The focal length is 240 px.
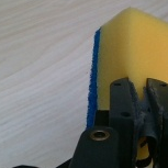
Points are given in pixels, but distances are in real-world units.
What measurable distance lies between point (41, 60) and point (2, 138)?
0.308 feet

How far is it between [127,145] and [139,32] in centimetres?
7.2

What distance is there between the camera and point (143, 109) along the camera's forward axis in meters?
0.095

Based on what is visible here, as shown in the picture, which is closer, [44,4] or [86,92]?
[86,92]

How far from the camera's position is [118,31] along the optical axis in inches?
5.52

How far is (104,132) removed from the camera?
2.87 inches

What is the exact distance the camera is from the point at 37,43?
0.292 metres

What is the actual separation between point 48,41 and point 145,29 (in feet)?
0.592

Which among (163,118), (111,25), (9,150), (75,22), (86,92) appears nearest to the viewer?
(163,118)

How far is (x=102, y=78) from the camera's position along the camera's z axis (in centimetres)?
14.6

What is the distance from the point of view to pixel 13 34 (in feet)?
0.970

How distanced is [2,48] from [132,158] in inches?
9.51

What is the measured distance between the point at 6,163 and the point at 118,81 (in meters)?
0.162

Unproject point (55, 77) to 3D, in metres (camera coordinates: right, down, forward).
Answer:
(-0.030, -0.007, 0.271)

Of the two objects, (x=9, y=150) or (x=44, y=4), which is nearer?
(x=9, y=150)

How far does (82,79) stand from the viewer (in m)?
0.272

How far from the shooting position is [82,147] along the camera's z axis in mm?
67

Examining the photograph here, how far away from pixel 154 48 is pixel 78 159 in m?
0.088

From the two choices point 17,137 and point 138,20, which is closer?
point 138,20

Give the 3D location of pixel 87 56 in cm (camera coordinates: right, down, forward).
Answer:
(0.5, -3.3, 28.7)

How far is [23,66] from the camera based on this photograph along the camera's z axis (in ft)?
0.905

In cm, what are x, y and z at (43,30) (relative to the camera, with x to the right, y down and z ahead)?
(-4.8, -6.6, 30.2)

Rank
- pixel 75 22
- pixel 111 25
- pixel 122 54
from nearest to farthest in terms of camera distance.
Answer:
pixel 122 54 < pixel 111 25 < pixel 75 22
